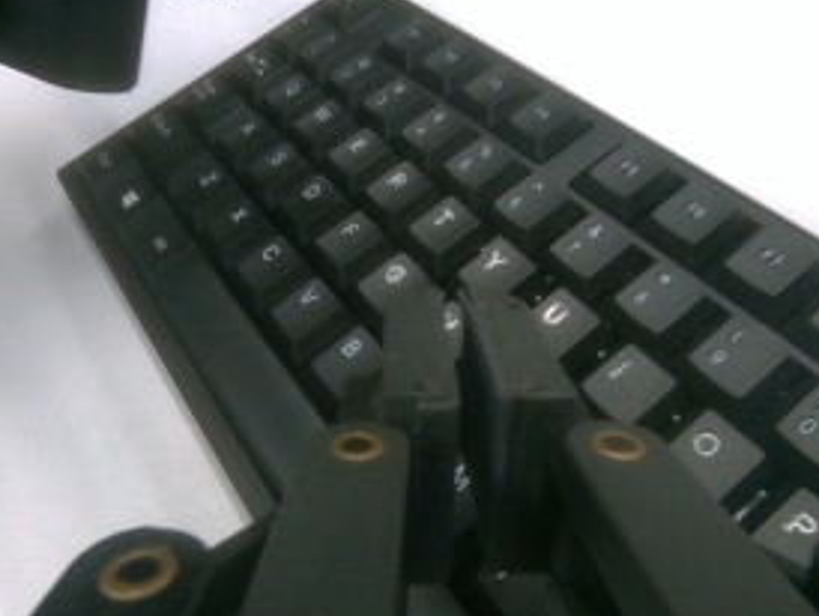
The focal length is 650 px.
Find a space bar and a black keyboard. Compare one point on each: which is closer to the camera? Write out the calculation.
Space bar: pixel (270, 414), depth: about 14.2 cm
Black keyboard: pixel (369, 165), depth: about 17.4 cm
Comparison: 14.2 < 17.4
Answer: space bar
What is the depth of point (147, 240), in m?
0.180
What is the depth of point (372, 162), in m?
0.174
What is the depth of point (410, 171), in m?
0.169
